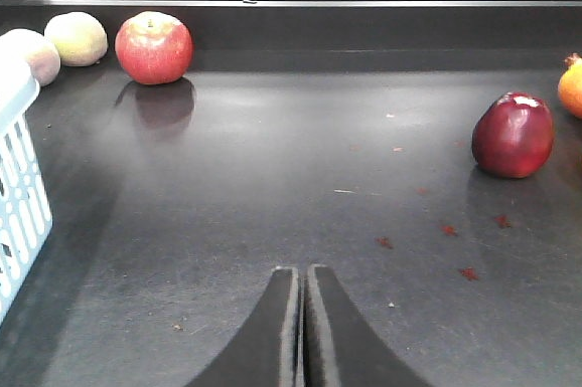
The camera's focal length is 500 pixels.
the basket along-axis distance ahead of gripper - 25.1 cm
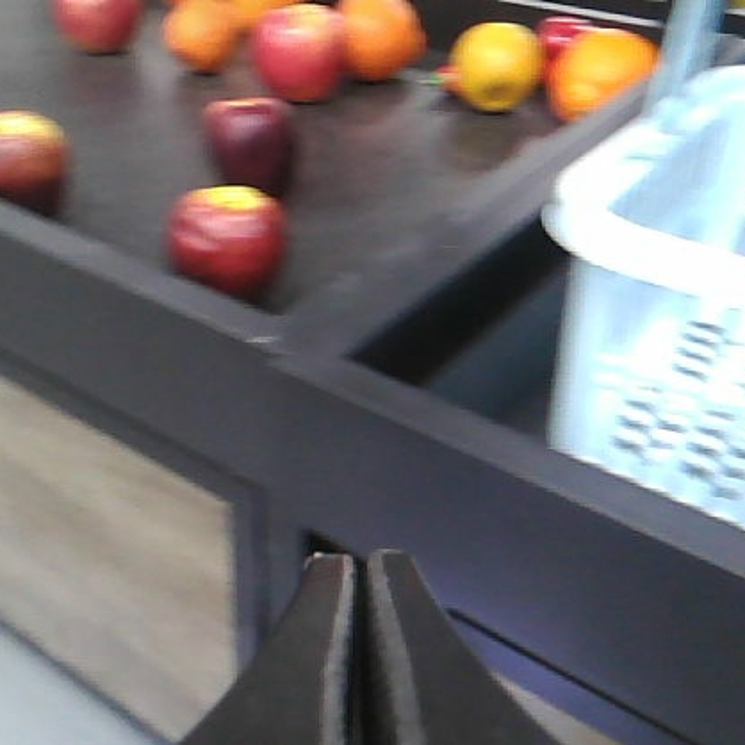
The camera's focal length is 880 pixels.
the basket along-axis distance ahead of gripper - 24.5 cm
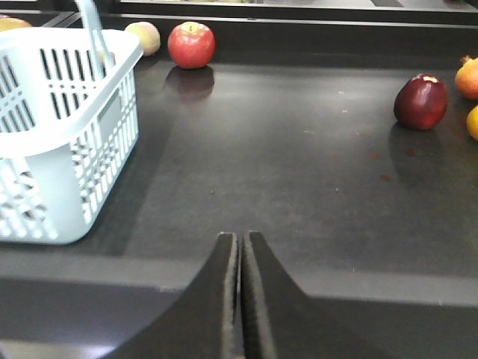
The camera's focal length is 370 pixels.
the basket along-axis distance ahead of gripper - 21.5 cm
